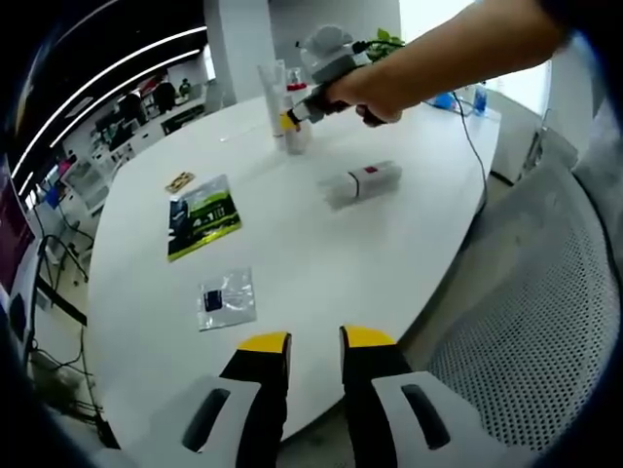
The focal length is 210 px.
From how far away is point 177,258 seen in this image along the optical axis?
8.93 inches

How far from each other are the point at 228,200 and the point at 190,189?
4.76 inches

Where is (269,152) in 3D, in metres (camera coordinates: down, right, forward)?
(-0.166, -0.094, 0.392)

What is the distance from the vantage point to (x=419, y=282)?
18.3 cm

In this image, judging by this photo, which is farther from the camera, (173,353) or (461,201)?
(461,201)

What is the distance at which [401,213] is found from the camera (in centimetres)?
24.7

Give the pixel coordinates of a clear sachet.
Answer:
(225, 296)

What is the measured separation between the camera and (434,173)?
12.06 inches

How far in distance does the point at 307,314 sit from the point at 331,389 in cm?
7.1

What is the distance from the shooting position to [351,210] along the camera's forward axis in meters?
0.26

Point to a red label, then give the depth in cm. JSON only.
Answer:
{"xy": [370, 170], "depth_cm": 26.2}

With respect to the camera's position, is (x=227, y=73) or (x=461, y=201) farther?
(x=227, y=73)

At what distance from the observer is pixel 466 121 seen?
55.7cm

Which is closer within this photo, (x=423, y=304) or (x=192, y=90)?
(x=423, y=304)

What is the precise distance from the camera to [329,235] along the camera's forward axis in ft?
0.76

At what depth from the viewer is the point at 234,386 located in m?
0.06

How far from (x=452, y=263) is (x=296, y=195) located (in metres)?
0.22

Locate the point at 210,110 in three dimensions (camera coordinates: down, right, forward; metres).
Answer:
(-1.249, -1.058, 1.627)

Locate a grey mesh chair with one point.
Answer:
[531, 331]

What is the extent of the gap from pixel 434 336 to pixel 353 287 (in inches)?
3.68

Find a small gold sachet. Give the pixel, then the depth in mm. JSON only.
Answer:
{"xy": [179, 180], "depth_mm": 367}

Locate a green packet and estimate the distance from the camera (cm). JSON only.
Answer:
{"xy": [202, 214], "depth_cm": 27.5}
